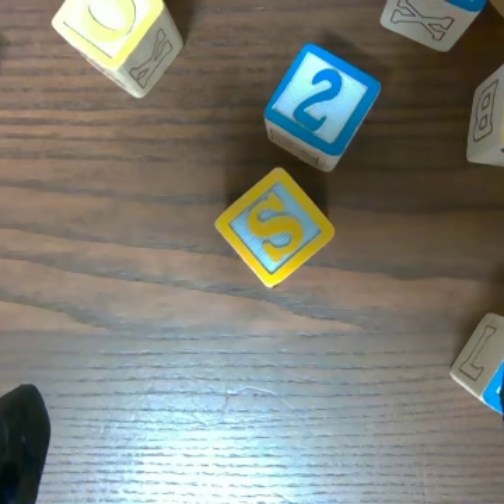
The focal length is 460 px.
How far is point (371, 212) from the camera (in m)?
0.18
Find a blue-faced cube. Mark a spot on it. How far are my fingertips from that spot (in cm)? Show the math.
Where the fingertips would meet: pixel (264, 416), depth ~ 9.5 cm
Blue-faced cube: pixel (324, 97), depth ~ 15.1 cm
Ahead = object depth - fingertip depth = 15.1 - 9.5 = 5.6 cm
Right of the fingertips ~ 2.0 cm
Down from the fingertips ~ -8.6 cm
Straight-line distance = sqrt(ahead**2 + right**2 + down**2) = sqrt(5.6**2 + 2.0**2 + (-8.6)**2) = 10.5 cm
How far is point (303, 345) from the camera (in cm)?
18.2
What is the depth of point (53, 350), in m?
0.19
